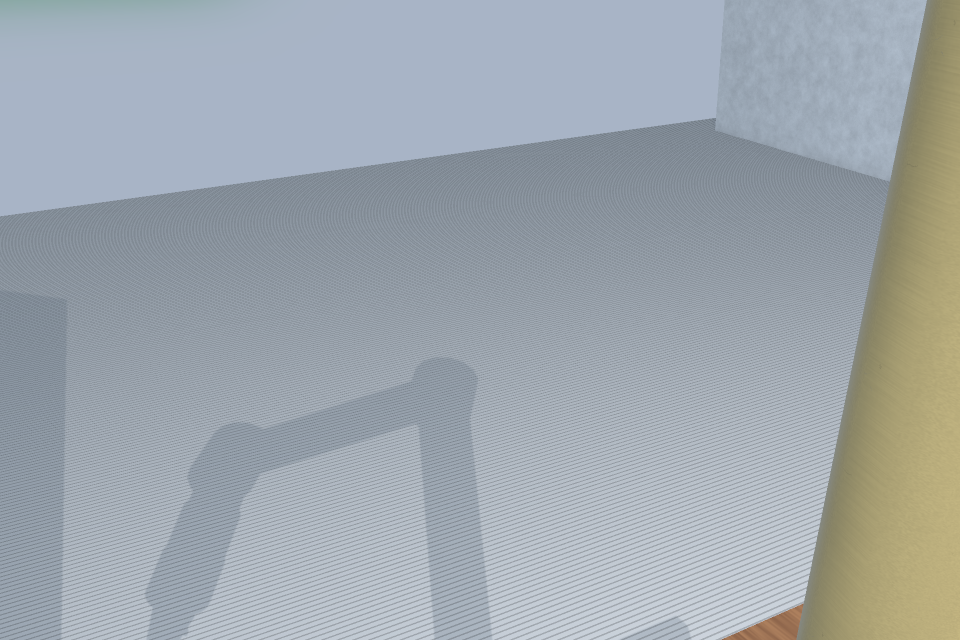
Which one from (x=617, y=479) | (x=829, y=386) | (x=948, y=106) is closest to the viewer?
(x=948, y=106)

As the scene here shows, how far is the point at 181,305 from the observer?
3.06m

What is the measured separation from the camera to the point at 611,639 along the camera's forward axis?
1.65m

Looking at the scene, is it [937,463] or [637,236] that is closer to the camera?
[937,463]

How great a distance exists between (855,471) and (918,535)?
0.058 feet

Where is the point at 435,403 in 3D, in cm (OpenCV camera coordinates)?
(-10.6, 19.9, 243.5)

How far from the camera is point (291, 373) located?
2.60 metres

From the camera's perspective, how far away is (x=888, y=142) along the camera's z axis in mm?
4270

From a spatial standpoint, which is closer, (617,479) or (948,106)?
(948,106)

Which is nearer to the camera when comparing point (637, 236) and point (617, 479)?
point (617, 479)

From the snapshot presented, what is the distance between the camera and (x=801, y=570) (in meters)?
1.81

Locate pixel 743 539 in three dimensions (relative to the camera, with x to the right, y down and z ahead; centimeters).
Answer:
(48.9, 40.8, 189.9)

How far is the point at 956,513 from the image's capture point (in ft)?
0.64

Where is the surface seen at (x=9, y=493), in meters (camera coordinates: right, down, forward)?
(-0.958, 0.353, 2.083)

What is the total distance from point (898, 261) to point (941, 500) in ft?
0.15

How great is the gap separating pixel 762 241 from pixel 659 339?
98.8 cm

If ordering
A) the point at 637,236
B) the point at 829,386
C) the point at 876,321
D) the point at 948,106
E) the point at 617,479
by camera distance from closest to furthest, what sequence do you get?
the point at 948,106
the point at 876,321
the point at 617,479
the point at 829,386
the point at 637,236

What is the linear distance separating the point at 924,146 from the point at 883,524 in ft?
0.25

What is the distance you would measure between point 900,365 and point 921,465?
0.064ft

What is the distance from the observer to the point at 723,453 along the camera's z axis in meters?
2.20

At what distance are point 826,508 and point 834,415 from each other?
2.25 m

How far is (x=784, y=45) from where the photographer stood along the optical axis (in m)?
4.74

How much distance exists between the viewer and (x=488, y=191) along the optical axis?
4.24 meters
